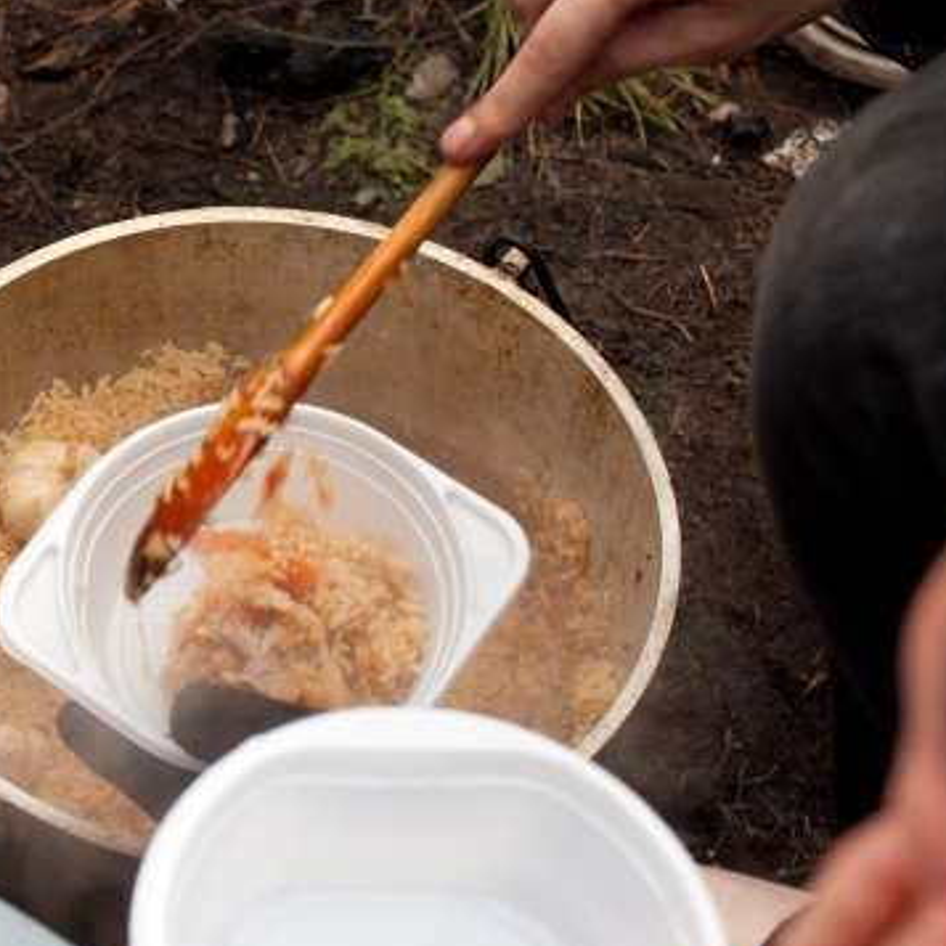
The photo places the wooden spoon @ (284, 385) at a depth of 104.0 centimeters.
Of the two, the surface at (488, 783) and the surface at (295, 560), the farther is the surface at (295, 560).
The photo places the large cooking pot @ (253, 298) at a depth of 123.6 centimeters.
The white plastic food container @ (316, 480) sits 119.7 centimeters from the camera.
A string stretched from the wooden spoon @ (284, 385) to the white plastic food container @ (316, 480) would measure 16.3 centimeters.
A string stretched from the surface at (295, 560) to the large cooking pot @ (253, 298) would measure 13.5 centimeters.
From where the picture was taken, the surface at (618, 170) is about 139.9 centimeters away.
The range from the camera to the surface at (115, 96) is 139.1 centimeters.
